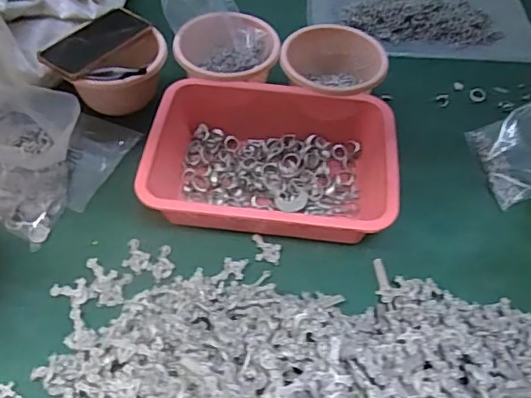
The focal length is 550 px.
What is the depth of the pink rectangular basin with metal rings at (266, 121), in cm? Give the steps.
Edges: (144, 146), (399, 174)
Actual size ≈ 33.3 cm
Size in pixels = √((399 − 144)² + (174 − 146)²) = 257 px
Depth = focal length × actual size ÷ size in pixels = 550 × 33.3 ÷ 257 = 71.3 cm
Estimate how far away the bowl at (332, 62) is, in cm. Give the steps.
Edges: (280, 51), (389, 66)
Actual size ≈ 16.4 cm
Size in pixels = √((389 − 280)² + (66 − 51)²) = 110 px
Depth = focal length × actual size ÷ size in pixels = 550 × 16.4 ÷ 110 = 82.0 cm
